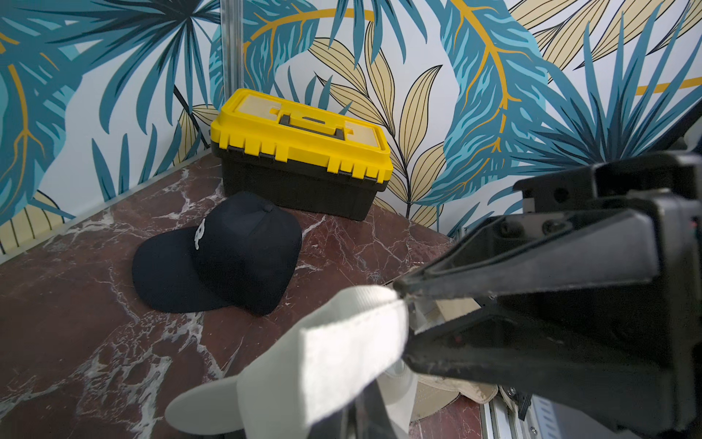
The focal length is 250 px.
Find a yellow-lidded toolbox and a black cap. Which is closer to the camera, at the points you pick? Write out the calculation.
Yellow-lidded toolbox: pixel (305, 156), depth ≈ 47.7 cm
Black cap: pixel (220, 264), depth ≈ 35.2 cm
Compare the depths: 35.2 < 47.7
Closer: black cap
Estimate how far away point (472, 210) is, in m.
0.69
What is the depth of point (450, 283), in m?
0.09
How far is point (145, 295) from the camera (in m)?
0.34
